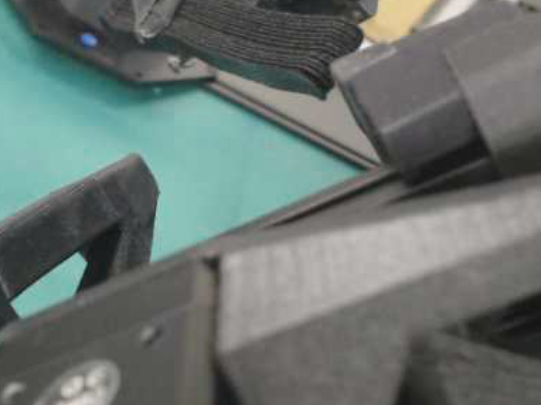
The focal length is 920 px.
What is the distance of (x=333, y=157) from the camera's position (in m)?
0.808

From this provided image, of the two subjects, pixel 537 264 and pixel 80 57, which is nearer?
pixel 537 264

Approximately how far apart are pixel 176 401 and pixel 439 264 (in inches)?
1.15

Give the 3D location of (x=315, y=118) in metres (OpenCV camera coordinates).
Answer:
(0.039, -0.075, 0.814)

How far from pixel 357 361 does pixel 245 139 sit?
2.150ft

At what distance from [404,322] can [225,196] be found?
59.3 cm

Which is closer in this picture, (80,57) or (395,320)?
(395,320)

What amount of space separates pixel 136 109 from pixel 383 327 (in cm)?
60.3

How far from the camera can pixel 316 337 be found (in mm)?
90

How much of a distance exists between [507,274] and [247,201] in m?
0.604

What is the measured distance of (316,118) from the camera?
81.5 cm

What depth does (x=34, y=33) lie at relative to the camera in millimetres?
644

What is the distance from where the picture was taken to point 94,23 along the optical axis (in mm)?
676

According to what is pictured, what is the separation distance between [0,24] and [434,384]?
607 mm

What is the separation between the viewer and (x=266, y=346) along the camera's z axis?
90 mm

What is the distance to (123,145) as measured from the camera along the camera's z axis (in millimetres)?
644

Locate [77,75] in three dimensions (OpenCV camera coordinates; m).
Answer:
(-0.139, -0.091, 0.661)

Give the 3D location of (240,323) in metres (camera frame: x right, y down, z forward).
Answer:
(-0.003, 0.012, 0.092)

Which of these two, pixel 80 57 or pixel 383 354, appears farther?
pixel 80 57

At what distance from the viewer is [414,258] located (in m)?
0.093

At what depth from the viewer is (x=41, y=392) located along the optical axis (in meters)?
0.093
